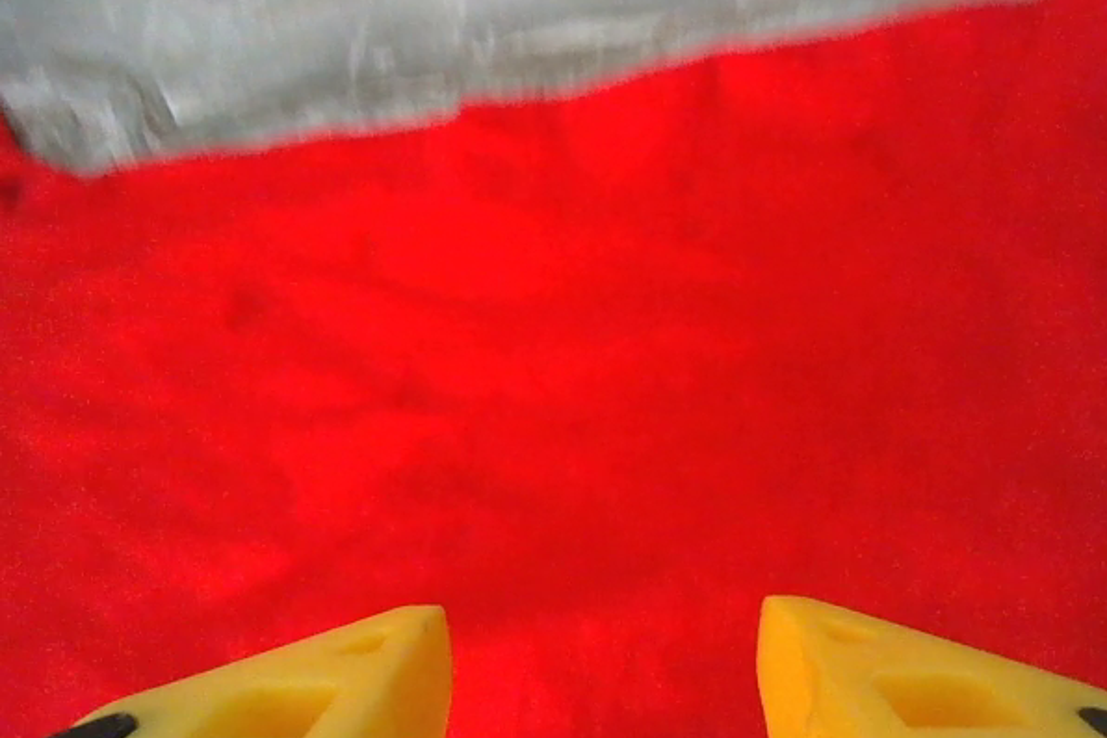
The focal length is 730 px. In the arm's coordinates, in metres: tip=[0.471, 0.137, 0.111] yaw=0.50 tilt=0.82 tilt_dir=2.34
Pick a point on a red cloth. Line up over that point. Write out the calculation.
Red cloth: pixel (604, 369)
Spot straight below the gripper: (706, 624)
Gap right in the picture ≈ -0.023 m
Gap up in the picture ≈ 0.065 m
Picture right, in the arm's axes = (cos(yaw), sin(yaw)) = (cos(0.50), sin(0.50)) = (0.878, 0.479)
Picture up, in the arm's axes = (-sin(yaw), cos(yaw)) = (-0.479, 0.878)
Move = gap right × picture right + gap up × picture up = -0.023 × (0.878, 0.479) + 0.065 × (-0.479, 0.878) = (-0.051, 0.046) m
Target = tip + move = (0.471, 0.137) + (-0.051, 0.046) = (0.420, 0.183) m
Length of the move = √((-0.051)² + 0.046²) = 0.069 m
Already lined up (within 0.02 m)? 0.069 ≥ 0.02, so no
